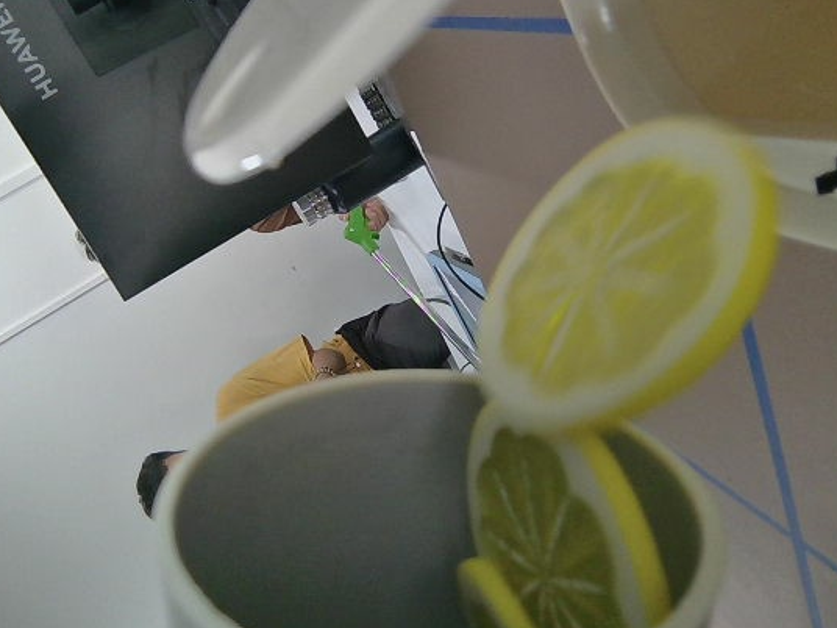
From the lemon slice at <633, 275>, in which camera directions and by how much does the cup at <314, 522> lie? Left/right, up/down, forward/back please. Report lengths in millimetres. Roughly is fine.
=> left by 58, then down by 51, then forward by 20
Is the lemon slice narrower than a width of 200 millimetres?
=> Yes.
